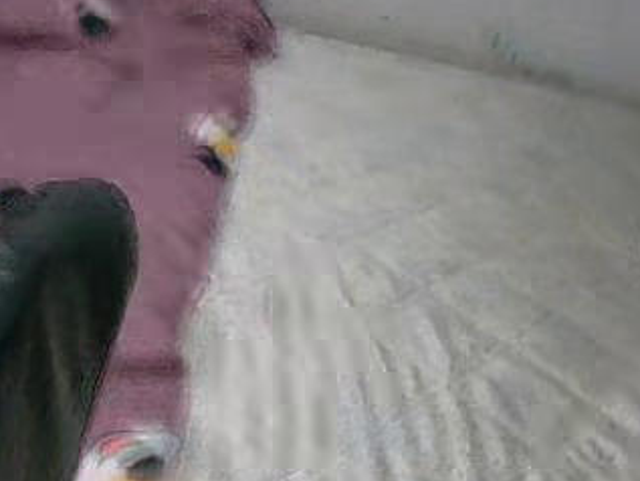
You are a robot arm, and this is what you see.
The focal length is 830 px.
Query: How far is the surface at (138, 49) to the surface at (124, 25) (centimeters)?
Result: 6.1 cm
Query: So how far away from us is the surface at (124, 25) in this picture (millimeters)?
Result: 1061 mm
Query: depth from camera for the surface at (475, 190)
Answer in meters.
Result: 1.001 m
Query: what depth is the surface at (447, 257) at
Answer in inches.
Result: 34.0 in
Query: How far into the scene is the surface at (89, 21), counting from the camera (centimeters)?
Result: 103.5 cm
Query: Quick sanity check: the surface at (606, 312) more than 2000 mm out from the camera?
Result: no
